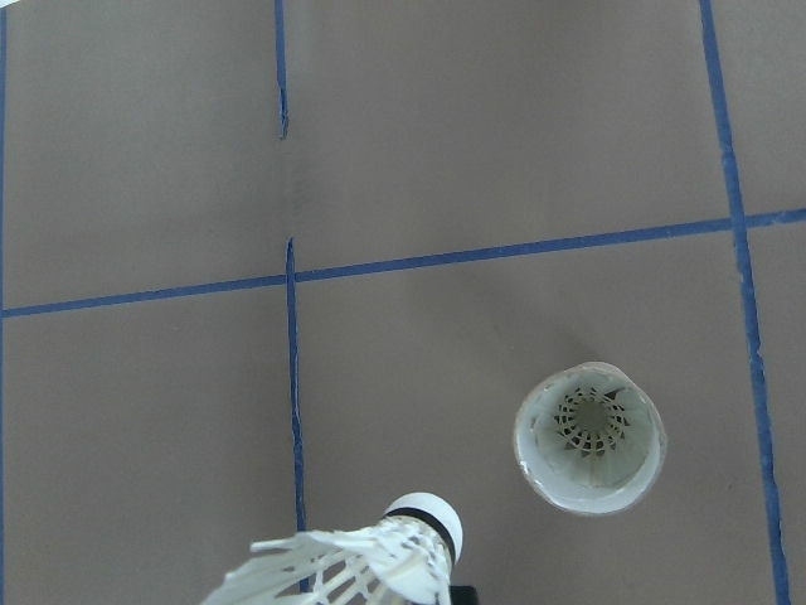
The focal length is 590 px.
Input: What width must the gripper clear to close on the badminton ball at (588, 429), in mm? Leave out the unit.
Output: 116
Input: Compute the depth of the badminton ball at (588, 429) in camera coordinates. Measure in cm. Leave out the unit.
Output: 48.1
